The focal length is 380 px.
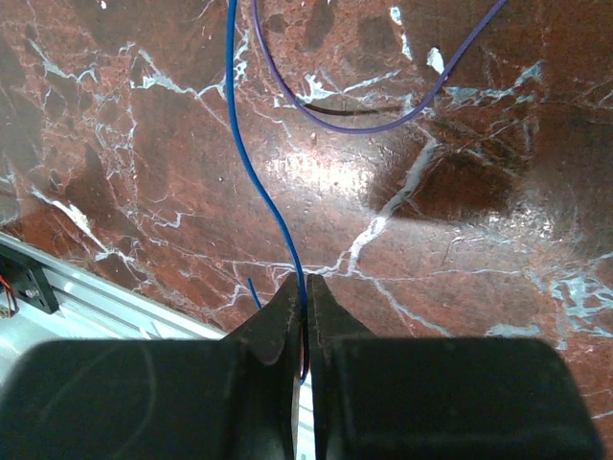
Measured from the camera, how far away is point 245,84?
0.17 metres

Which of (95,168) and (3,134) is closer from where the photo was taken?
(95,168)

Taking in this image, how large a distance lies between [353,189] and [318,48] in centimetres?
5.9

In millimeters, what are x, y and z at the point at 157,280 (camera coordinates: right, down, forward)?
(-115, 36, 284)

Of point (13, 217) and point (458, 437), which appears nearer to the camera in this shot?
point (458, 437)

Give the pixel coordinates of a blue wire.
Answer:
(257,182)

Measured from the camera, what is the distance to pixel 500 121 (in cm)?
12.8

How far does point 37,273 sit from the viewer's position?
0.37m

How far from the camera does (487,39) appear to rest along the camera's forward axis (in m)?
0.12

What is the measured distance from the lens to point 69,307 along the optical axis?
1.261 feet

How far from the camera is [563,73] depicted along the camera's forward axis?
114mm

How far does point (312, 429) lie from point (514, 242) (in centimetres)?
11.9

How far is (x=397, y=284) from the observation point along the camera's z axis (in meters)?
0.18

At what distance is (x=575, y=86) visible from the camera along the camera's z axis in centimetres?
11.4

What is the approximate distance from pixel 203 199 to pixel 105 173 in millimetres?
83

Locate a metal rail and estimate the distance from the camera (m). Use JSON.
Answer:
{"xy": [57, 292], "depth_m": 0.388}

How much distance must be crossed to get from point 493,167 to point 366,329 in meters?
0.09

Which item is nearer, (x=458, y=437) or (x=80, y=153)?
(x=458, y=437)

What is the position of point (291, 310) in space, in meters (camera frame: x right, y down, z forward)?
(-0.005, 0.021, 0.101)
